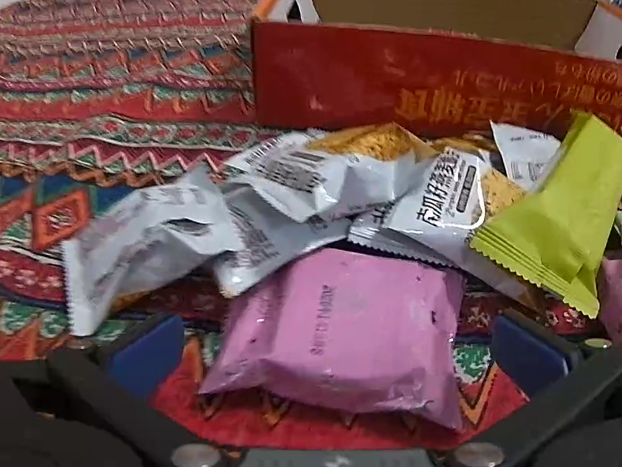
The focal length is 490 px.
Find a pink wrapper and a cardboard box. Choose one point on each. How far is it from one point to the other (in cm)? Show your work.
Pink wrapper: pixel (356, 333), depth ~ 16.0 cm
Cardboard box: pixel (439, 54), depth ~ 26.8 cm
Gap in the image plane ~ 13.7 cm
Depth gap = 26.8 - 16.0 = 10.8 cm
Total distance = sqrt(gap in the image plane**2 + depth gap**2) = sqrt(13.7**2 + 10.8**2) = 17.4 cm
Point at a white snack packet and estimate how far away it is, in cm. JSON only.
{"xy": [161, 230], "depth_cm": 17.6}
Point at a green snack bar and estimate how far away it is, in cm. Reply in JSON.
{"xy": [551, 239], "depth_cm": 17.9}
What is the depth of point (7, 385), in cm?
6.7
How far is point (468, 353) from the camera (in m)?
0.178
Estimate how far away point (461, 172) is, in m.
0.209
